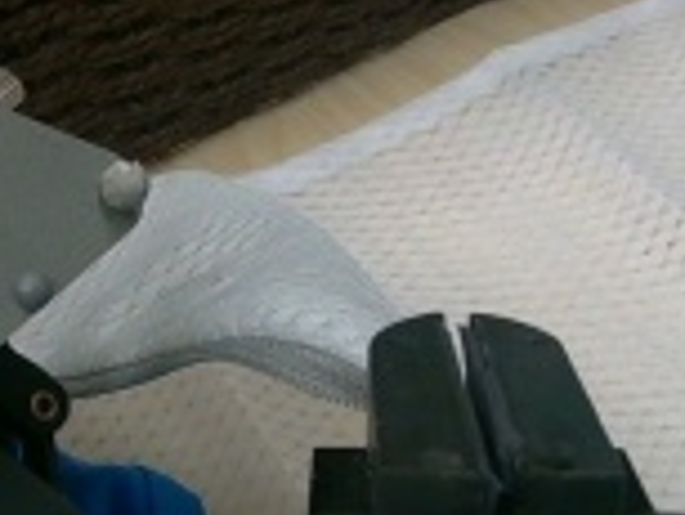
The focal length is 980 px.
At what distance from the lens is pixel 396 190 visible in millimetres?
319

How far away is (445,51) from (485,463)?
305mm

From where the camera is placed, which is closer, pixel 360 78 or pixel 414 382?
pixel 414 382

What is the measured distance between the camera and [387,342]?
0.110 metres

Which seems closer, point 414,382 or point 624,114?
point 414,382

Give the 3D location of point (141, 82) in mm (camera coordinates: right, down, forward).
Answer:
(-63, -55, 315)

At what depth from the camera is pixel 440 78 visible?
1.176 feet

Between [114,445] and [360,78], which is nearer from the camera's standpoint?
[114,445]

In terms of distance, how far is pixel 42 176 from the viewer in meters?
0.105

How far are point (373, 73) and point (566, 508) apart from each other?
0.299 metres

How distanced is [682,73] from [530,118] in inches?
2.39

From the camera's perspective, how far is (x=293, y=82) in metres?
0.353

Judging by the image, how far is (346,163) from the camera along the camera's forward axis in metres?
0.329

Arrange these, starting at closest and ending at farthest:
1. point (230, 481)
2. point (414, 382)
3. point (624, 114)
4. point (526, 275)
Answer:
1. point (414, 382)
2. point (230, 481)
3. point (526, 275)
4. point (624, 114)

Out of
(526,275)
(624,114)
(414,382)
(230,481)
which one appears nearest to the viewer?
(414,382)

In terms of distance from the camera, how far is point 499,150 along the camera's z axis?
0.325 metres

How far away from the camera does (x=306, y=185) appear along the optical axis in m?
0.324

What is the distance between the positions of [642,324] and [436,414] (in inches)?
7.95

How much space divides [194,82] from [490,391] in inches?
9.96

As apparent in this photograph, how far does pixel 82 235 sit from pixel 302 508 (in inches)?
5.77

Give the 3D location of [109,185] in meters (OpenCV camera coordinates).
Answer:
(-0.026, -0.008, 0.110)

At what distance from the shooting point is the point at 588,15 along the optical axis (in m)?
0.378

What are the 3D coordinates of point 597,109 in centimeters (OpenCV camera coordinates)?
(8.7, -5.0, 33.2)
